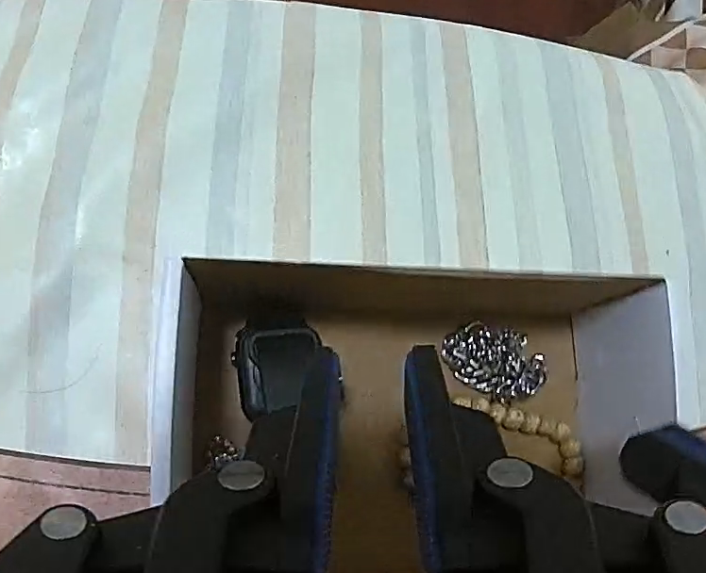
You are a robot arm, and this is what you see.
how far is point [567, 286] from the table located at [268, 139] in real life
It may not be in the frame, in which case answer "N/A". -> I get 14.1 cm.
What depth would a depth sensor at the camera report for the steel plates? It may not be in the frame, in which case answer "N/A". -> N/A
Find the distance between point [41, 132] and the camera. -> 22.8 cm from the camera.
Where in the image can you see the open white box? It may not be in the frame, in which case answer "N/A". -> [171, 374]
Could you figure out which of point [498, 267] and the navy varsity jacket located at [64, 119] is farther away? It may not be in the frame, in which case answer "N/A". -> N/A
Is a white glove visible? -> No.
